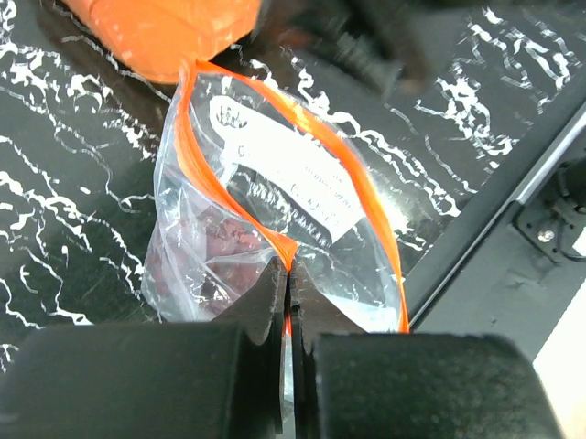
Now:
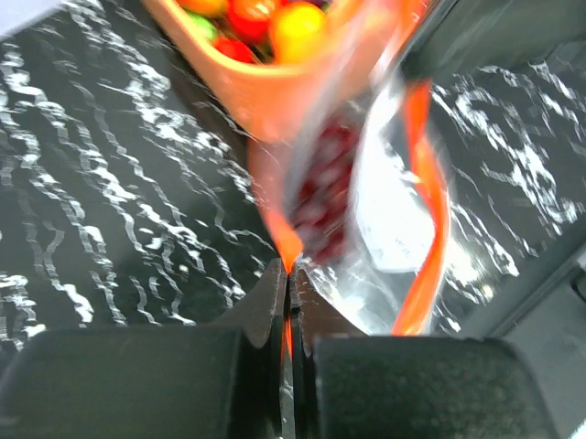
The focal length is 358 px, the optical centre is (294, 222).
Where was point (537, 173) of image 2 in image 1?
[470, 105]
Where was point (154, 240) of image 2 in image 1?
[20, 217]
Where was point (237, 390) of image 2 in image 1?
on the gripper
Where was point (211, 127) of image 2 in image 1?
[87, 67]
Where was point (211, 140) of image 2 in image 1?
[87, 83]
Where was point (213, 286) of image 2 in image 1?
[109, 269]
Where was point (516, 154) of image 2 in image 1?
[447, 85]
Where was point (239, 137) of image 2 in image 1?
[123, 78]
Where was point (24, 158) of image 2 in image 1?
out of view
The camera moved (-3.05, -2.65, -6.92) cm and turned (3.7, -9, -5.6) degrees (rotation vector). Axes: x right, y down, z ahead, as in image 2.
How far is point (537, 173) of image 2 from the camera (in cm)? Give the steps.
Match in image 1: (470, 105)
Lens distortion: small
Without the rotation = (470, 105) rotated by (-3.7, 9, 5.6) degrees = (553, 142)
Disparity in y = 142 − 173 = -31 px
Pixels from centre = 142 − 222 = -80 px
Depth = (focal length × move down − pixels from centre × move ahead) ÷ disparity = (358 × (-2.65) − (-80) × (-6.92)) ÷ (-31) = (-948.7 − 553.6) ÷ (-31) = -1502.3 ÷ (-31) = 48.5 cm
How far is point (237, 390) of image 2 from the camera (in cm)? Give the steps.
Match in image 1: it moves with the camera, so can't triangulate
Estimated depth ≈ 4.3 cm
